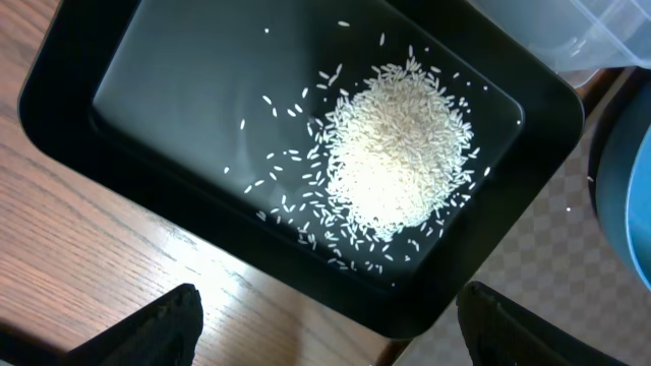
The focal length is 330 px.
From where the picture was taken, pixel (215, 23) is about 8 inches away.
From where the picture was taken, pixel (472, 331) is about 3 inches away.
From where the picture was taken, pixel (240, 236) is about 9 inches away.
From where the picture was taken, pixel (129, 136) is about 8 inches away.
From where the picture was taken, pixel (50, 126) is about 7 inches away.
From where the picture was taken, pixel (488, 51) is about 8 inches away.
